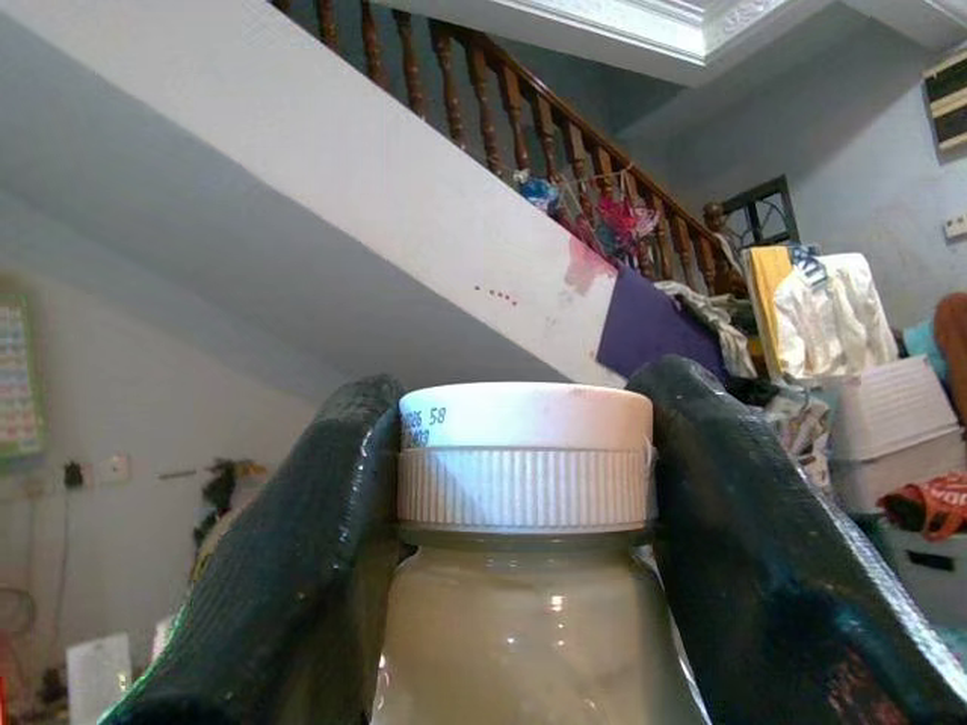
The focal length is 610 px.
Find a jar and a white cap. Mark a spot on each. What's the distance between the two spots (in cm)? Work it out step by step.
Jar: pixel (529, 618), depth ≈ 7.3 cm
White cap: pixel (502, 456), depth ≈ 7.3 cm
Difference in the image plane ≈ 2.0 cm
Depth difference = 7.3 - 7.3 = 0.0 cm
Straight-line distance = sqrt(difference in the image plane^2 + depth difference^2) = sqrt(2.0^2 + 0.0^2) = 2.0 cm
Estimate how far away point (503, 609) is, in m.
0.074
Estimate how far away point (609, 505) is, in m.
0.075
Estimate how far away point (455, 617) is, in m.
0.077
